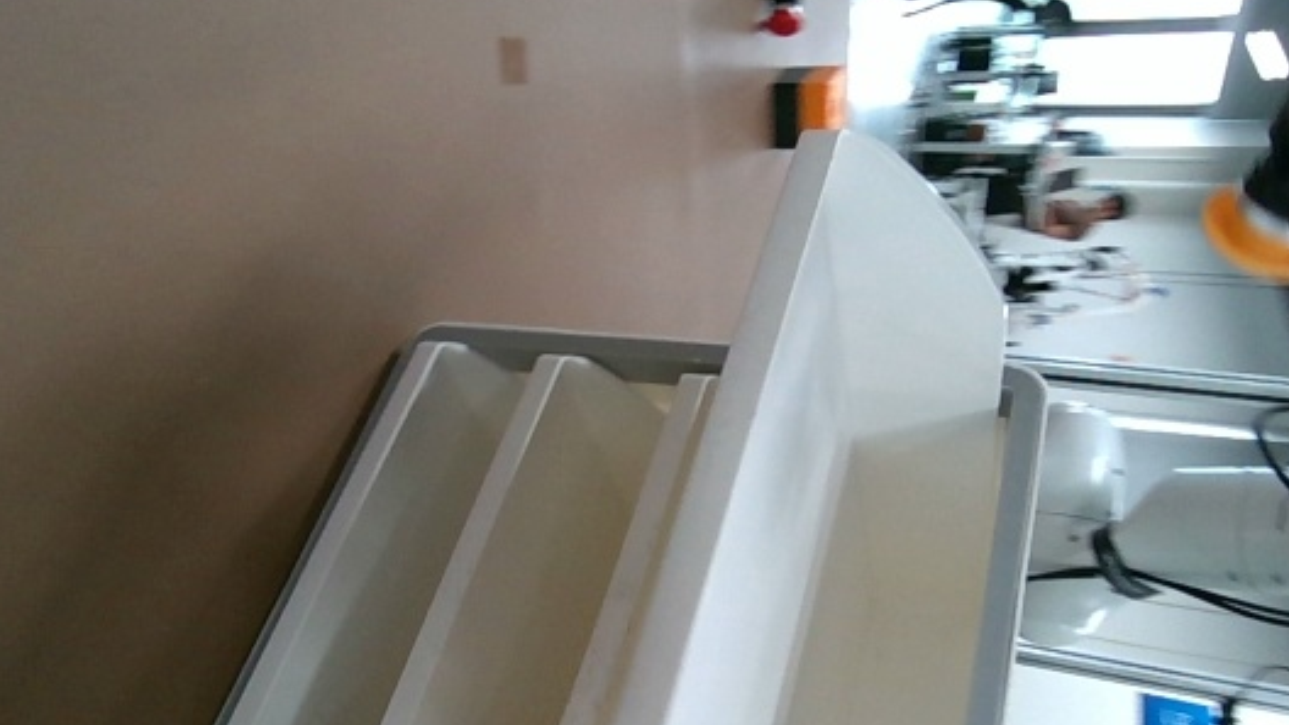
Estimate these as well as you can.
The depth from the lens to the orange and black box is 973 mm.
